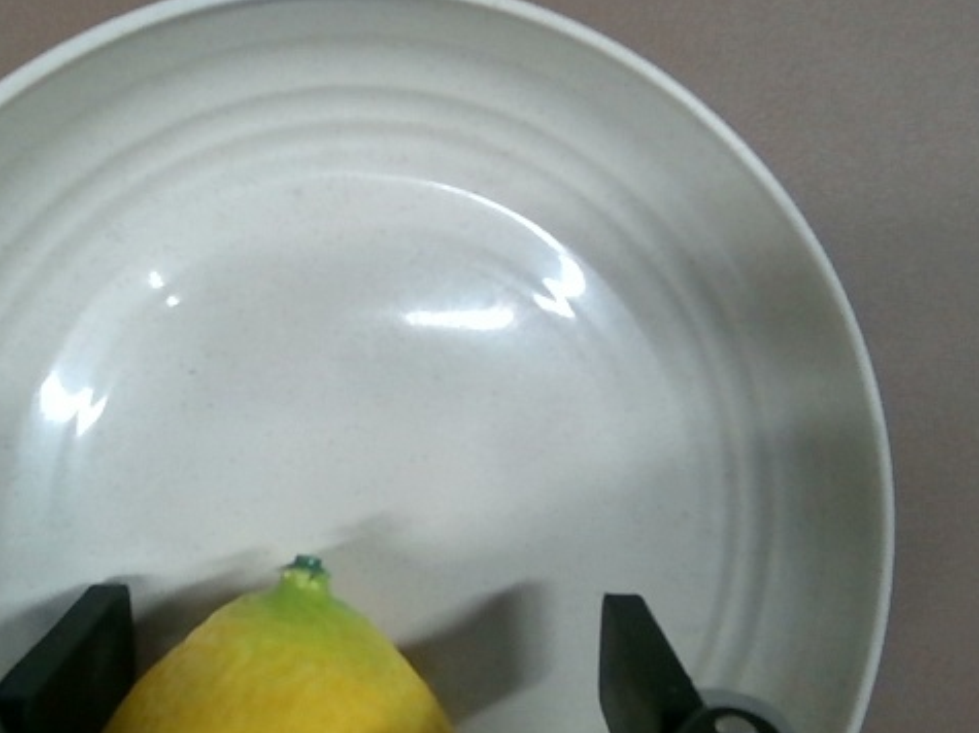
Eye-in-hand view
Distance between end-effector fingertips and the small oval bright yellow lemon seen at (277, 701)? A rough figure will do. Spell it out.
five centimetres
